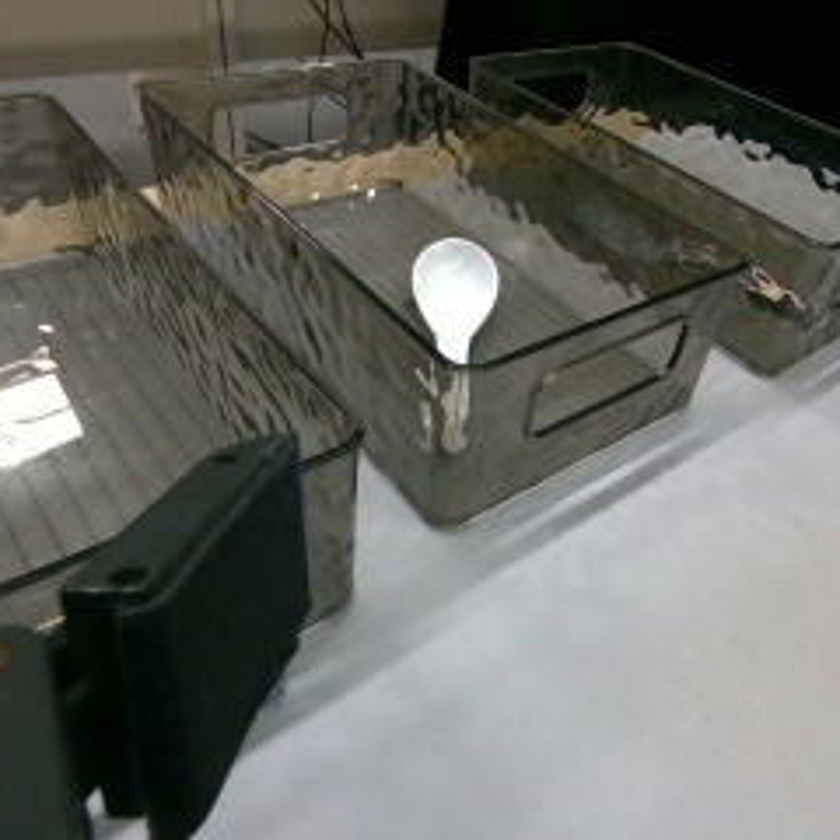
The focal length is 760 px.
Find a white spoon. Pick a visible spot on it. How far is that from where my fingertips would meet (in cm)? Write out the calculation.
Where the fingertips would meet: at (592, 470), depth ~ 11.4 cm
White spoon: at (453, 274), depth ~ 37.6 cm
Ahead = object depth - fingertip depth = 37.6 - 11.4 = 26.2 cm
Right of the fingertips ~ -4.7 cm
Down from the fingertips ~ -7.9 cm
Total distance = sqrt(ahead**2 + right**2 + down**2) = sqrt(26.2**2 + (-4.7)**2 + (-7.9)**2) = 27.8 cm
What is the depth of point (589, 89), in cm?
55.1
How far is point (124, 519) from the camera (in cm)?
25.9
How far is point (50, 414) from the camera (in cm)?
29.0
